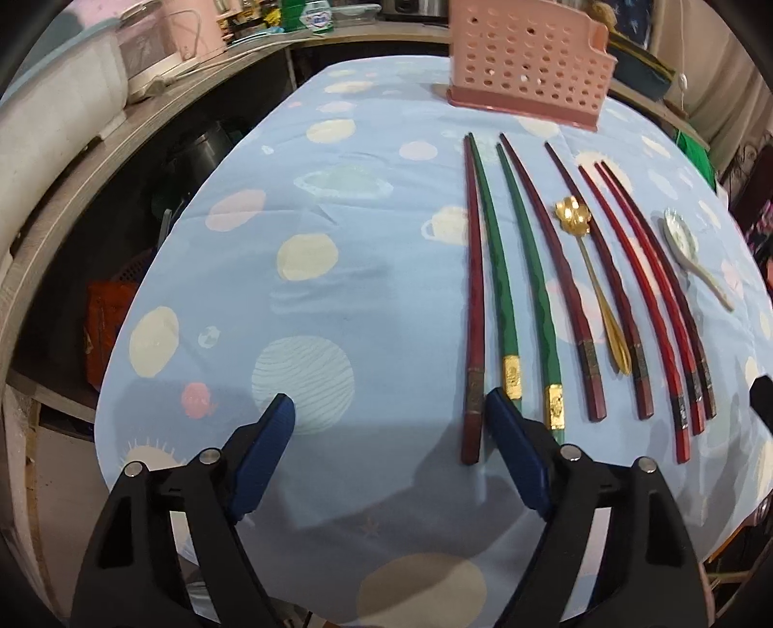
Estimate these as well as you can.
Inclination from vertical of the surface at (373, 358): 90°
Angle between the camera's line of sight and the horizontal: 62°
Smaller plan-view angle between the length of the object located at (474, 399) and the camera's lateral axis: 82°
